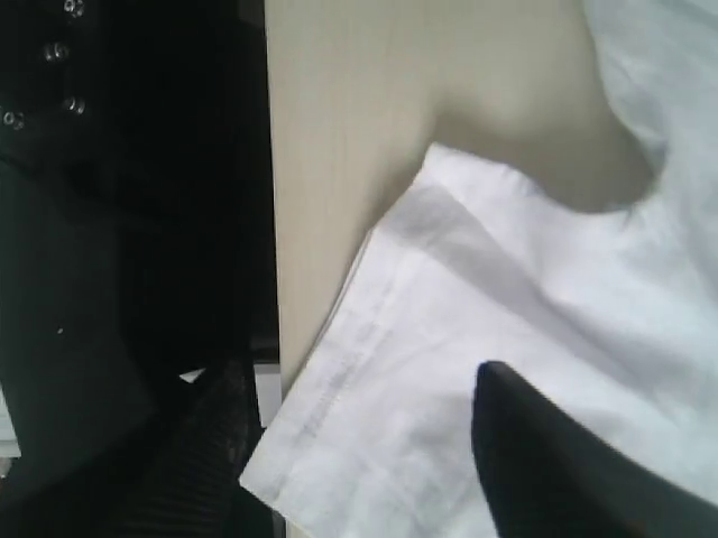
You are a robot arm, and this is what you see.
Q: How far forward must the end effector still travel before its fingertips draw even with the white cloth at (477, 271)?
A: Around 91 mm to go.
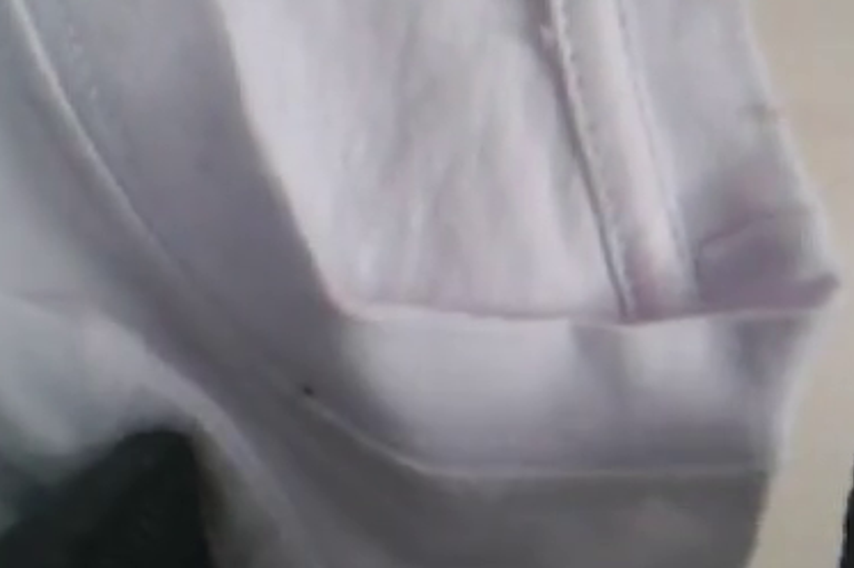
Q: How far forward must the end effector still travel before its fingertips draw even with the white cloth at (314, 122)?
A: Around 11 mm to go.
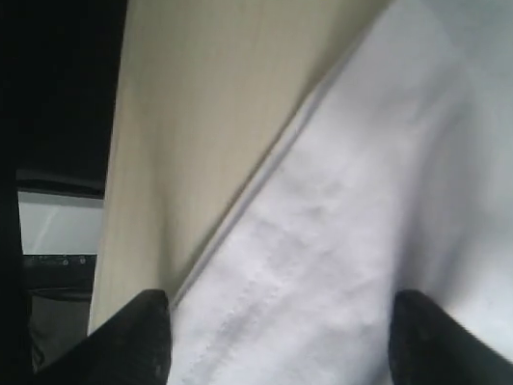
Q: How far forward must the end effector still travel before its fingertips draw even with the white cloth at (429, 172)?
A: Around 13 mm to go.
